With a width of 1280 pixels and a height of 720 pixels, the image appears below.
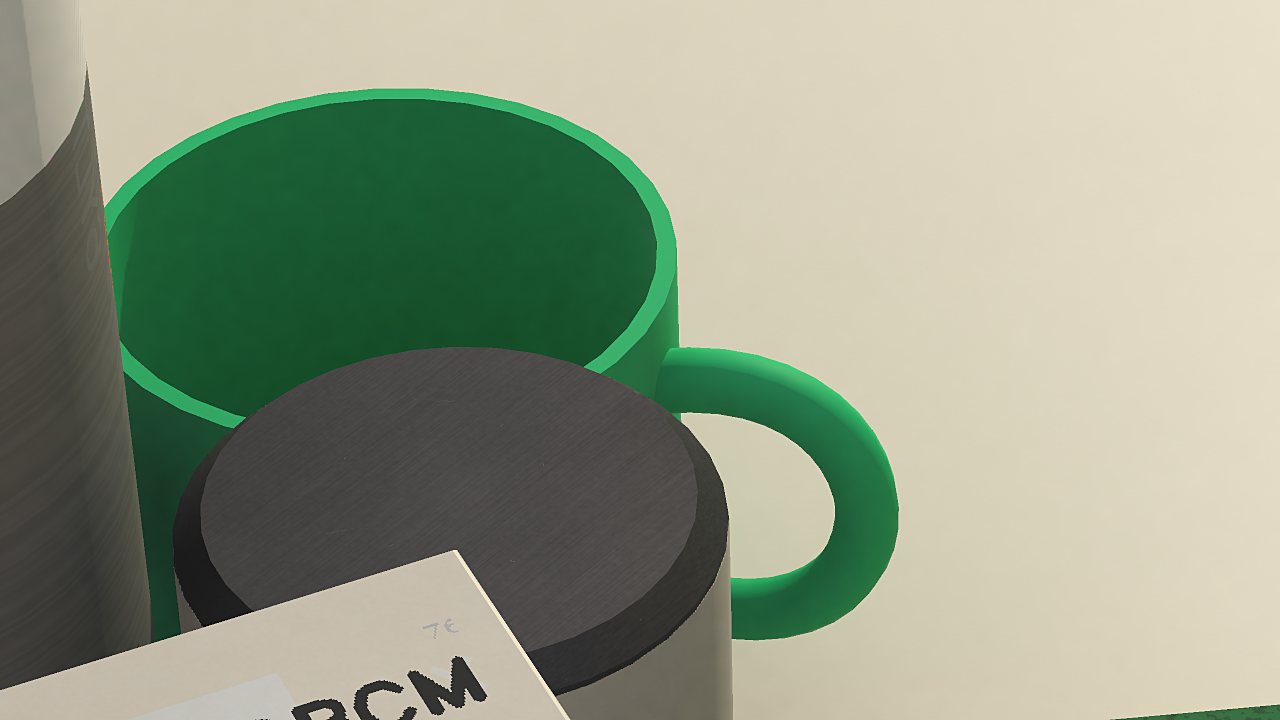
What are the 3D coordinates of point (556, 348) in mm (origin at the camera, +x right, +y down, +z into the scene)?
(-14, -2, 771)

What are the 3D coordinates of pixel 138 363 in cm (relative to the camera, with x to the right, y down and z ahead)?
(-7.5, 0.1, 69.7)

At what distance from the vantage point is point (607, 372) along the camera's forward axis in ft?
2.276

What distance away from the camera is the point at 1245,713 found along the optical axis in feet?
2.284

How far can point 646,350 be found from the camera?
2.304ft

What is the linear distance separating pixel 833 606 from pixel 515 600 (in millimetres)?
133

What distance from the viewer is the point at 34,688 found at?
523 mm

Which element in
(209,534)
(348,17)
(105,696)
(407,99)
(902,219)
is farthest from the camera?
(348,17)

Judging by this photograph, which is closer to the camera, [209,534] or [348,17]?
[209,534]

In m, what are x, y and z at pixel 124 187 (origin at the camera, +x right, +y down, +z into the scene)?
(-0.081, -0.027, 0.733)

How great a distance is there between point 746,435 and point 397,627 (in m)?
0.278

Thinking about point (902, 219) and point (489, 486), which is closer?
point (489, 486)

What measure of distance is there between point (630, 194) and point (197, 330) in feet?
0.259

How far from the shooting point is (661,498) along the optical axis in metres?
0.617

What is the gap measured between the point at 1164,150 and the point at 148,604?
0.874 feet

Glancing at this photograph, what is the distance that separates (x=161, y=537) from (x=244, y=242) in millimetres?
68

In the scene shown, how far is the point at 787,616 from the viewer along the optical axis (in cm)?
73.0

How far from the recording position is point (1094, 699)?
2.453ft

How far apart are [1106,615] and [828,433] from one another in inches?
3.19

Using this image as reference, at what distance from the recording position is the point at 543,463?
62.4cm

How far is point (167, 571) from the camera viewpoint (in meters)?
0.714

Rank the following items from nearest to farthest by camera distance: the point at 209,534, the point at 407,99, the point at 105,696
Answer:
1. the point at 105,696
2. the point at 209,534
3. the point at 407,99

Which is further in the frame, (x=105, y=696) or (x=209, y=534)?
(x=209, y=534)
